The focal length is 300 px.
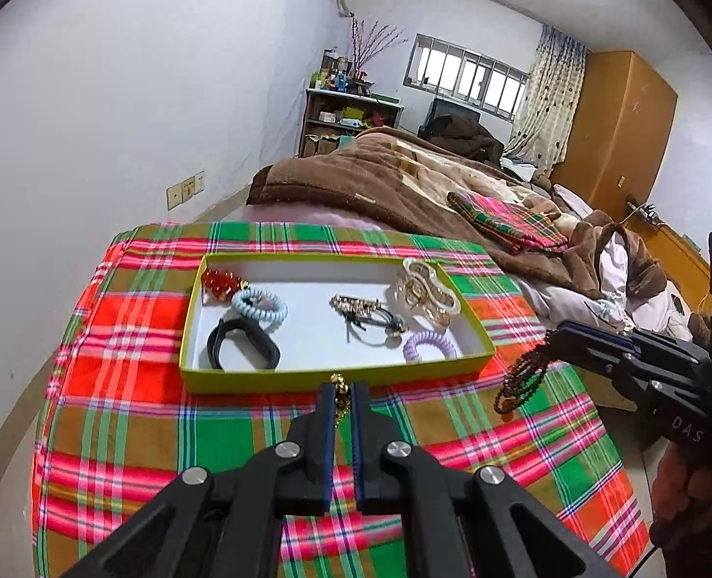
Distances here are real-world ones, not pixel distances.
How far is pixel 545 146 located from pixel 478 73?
2.813 ft

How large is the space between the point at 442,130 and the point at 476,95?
24.37 inches

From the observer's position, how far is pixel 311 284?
0.335m

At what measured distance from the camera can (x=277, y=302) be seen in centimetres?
28.6

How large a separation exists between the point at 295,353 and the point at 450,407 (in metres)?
0.145

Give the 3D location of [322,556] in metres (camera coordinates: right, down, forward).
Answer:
(-0.018, 0.163, 0.131)

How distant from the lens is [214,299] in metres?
0.284

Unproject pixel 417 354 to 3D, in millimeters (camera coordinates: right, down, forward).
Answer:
(58, 61, 277)

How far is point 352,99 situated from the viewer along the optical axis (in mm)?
2028

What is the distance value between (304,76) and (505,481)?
2.372m

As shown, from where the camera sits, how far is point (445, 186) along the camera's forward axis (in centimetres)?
95.5

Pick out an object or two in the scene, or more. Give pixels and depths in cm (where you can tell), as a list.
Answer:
- folded plaid cloth [508,219]
- rumpled brown fleece blanket [395,180]: 70.8 cm
- gold chain [341,399]
- barred window [469,79]
- orange wooden wardrobe [616,131]
- patterned curtain [550,101]: 181.3 cm

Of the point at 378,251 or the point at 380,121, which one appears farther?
the point at 380,121

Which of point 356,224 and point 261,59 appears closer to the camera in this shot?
point 356,224

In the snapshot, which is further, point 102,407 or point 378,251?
point 378,251

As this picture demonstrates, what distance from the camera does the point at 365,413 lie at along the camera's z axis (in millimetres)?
95

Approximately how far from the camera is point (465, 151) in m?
2.042

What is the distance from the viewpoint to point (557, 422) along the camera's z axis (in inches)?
9.83
